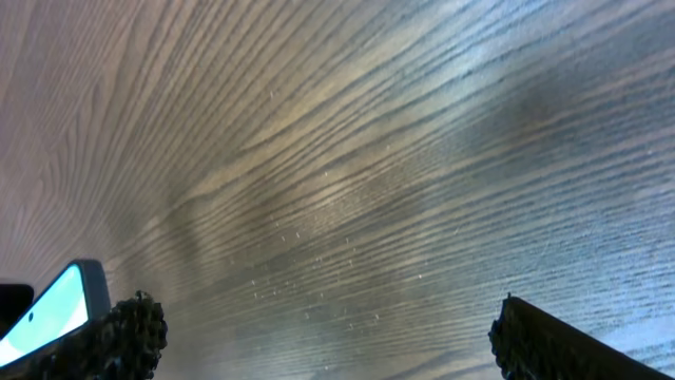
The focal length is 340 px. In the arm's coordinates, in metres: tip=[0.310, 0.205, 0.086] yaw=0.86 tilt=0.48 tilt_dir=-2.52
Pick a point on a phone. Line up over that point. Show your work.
Phone: at (74, 301)
Going straight down, the gripper lands at: (422, 202)
Gap right in the picture ~ -0.147 m
Gap up in the picture ~ -0.046 m
Picture right, in the arm's axes = (cos(yaw), sin(yaw)) = (cos(0.86), sin(0.86)) = (0.652, 0.758)
Picture up, in the arm's axes = (-sin(yaw), cos(yaw)) = (-0.758, 0.652)
Move = gap right * picture right + gap up * picture up = -0.147 * (0.652, 0.758) + (-0.046) * (-0.758, 0.652) = (-0.061, -0.141) m
Target = tip + move = (0.310, 0.205) + (-0.061, -0.141) = (0.249, 0.064) m
Length of the move = sqrt((-0.061)**2 + (-0.141)**2) = 0.154 m
Lined up before moving (within 0.02 m)? 0.154 >= 0.02, so no
